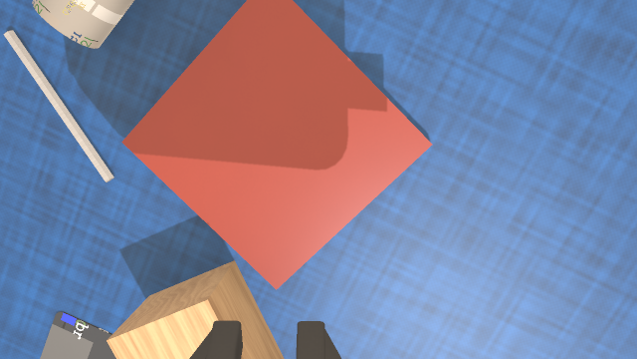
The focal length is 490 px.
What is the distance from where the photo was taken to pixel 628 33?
180mm

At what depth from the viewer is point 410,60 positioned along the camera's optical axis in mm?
188

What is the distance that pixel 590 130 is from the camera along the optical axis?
0.188 meters

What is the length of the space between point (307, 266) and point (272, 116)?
6.6 cm

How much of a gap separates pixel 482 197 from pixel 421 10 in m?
0.077

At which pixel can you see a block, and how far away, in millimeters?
(192, 317), 177 millimeters

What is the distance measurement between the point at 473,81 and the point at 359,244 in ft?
0.260

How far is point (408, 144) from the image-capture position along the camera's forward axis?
18.9cm

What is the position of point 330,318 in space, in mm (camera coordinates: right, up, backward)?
(5, -60, -214)

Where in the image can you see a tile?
(275, 138)

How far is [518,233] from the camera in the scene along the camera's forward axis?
0.652ft

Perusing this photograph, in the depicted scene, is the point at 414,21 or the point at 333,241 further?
the point at 333,241

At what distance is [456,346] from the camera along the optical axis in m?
0.211

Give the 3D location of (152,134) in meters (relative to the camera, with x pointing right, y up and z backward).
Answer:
(-0.067, 0.018, -0.197)

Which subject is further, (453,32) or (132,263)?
(132,263)

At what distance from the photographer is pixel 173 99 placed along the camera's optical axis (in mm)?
194

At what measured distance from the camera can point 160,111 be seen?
0.195 metres

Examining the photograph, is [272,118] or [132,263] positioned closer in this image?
[272,118]

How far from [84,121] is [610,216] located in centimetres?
21.7
